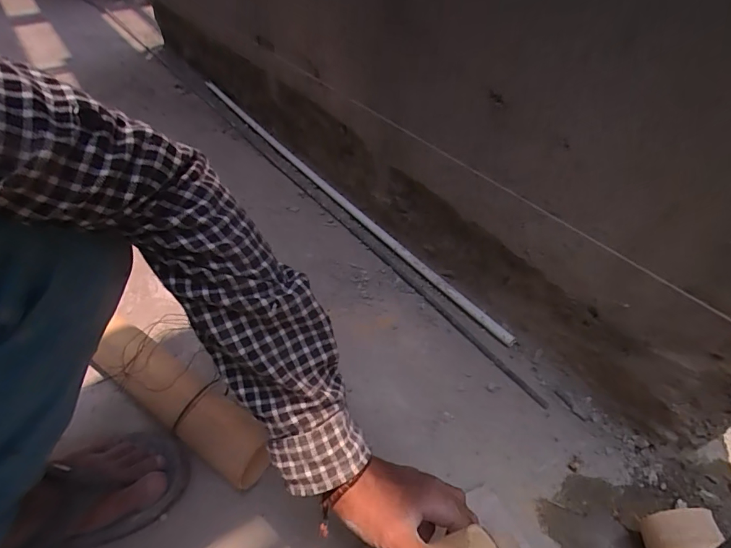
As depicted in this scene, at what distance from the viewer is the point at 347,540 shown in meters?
0.442

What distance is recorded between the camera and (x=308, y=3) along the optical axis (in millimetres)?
571

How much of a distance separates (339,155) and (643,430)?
25.77 inches

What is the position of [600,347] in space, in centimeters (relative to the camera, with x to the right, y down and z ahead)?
(28.9, 9.1, 51.1)

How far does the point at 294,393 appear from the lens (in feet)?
1.001

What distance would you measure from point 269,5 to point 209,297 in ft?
1.992

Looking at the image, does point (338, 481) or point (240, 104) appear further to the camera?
point (240, 104)

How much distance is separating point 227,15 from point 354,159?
17.97 inches

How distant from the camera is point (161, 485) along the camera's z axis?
18.61 inches

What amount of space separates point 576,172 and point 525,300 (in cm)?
21.5

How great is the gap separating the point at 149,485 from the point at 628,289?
0.560 metres

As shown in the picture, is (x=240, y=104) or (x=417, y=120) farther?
(x=240, y=104)

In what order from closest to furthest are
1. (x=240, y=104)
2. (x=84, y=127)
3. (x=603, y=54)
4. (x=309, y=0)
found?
(x=84, y=127) < (x=603, y=54) < (x=309, y=0) < (x=240, y=104)

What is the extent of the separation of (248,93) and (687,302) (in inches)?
41.81

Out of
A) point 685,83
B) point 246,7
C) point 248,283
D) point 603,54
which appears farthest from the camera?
point 246,7

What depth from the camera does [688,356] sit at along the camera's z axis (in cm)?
41.2

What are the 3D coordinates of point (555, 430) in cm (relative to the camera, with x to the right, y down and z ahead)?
(24.7, 20.4, 54.1)

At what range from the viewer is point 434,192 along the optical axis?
60.5 centimetres

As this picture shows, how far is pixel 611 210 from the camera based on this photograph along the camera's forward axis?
0.415m

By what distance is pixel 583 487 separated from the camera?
0.492m

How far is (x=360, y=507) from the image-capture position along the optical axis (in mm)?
306

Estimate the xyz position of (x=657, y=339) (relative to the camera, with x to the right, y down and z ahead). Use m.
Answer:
(0.302, 0.068, 0.429)

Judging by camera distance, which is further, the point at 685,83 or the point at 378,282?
the point at 378,282
